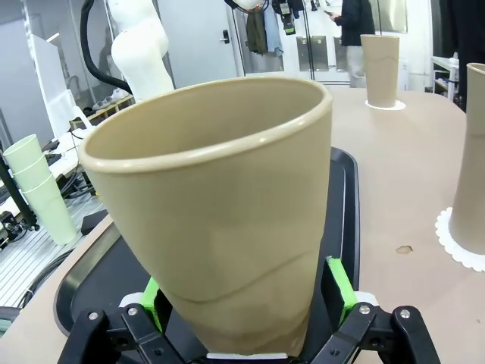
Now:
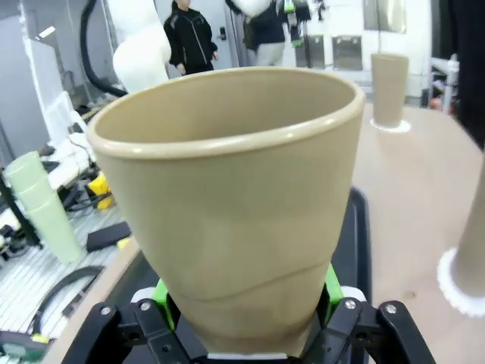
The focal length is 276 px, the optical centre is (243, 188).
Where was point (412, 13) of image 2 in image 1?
[413, 12]
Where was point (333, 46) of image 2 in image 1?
[335, 47]
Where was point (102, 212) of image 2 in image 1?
[100, 199]
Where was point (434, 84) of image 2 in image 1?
[437, 81]
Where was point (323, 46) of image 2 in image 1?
[326, 48]
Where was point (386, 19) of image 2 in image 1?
[387, 19]
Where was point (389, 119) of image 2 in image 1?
[383, 99]
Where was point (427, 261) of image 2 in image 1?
[423, 218]
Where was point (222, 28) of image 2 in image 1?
[225, 31]
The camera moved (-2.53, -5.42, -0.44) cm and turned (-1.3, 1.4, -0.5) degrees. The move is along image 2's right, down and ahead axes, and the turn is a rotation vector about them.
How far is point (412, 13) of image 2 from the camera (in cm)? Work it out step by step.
Same point in image 1: (413, 12)
Lens distortion: too large to triangulate
Depth by eye ~ 270.1 cm
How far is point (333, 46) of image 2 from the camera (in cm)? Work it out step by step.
Same point in image 1: (335, 47)
Lens distortion: too large to triangulate
Depth by eye ~ 322.6 cm
